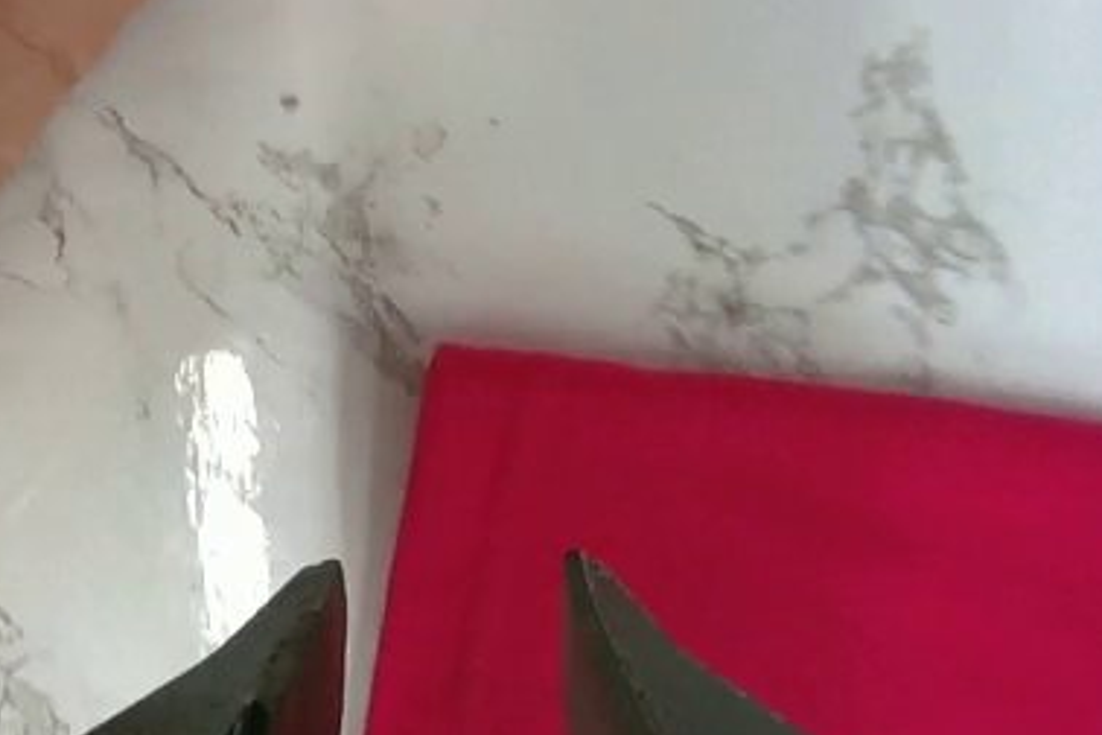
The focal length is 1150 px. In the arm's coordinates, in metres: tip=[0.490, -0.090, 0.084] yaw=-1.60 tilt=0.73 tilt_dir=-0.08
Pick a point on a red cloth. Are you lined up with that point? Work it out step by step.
Red cloth: at (1015, 611)
Where the gripper would land if lowered straight down: (436, 499)
Error right in the image ≈ 0.115 m
Error up in the image ≈ -0.026 m
Image right, in the arm's axes = (cos(yaw), sin(yaw)) = (cos(-1.60), sin(-1.60)) = (-0.029, -1.000)
Image up, in the arm's axes = (-sin(yaw), cos(yaw)) = (1.000, -0.029)
Move = error right × image right + error up × image up = 0.115 × (-0.029, -1.000) + (-0.026) × (1.000, -0.029) = (-0.029, -0.114) m
New position = tip + move = (0.490, -0.090) + (-0.029, -0.114) = (0.461, -0.204) m
Distance to move = √((-0.029)² + (-0.114)²) = 0.118 m
Lined up (within 0.02 m)? 0.118 ≥ 0.02, so no
